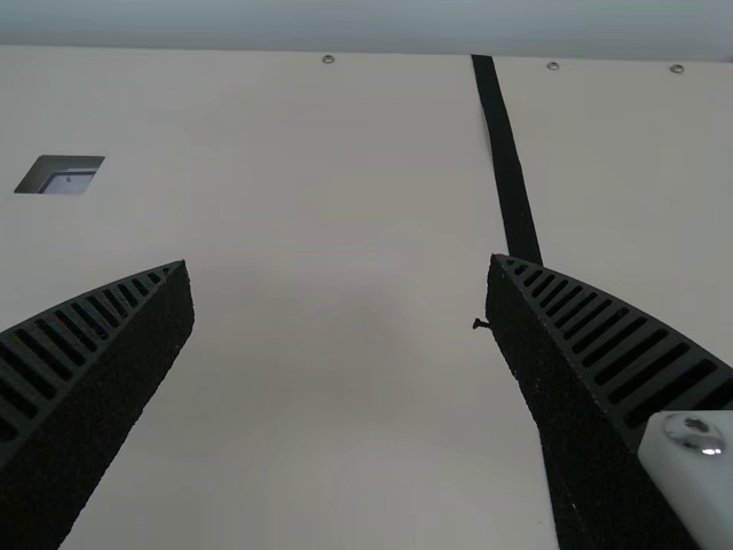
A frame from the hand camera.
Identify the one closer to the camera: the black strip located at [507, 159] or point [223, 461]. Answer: point [223, 461]
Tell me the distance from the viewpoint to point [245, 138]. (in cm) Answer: 42.5
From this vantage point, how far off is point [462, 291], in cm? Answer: 32.2
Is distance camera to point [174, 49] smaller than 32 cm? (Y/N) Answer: N
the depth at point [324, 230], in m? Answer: 0.354
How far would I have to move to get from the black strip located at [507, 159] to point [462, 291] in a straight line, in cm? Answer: 15.3
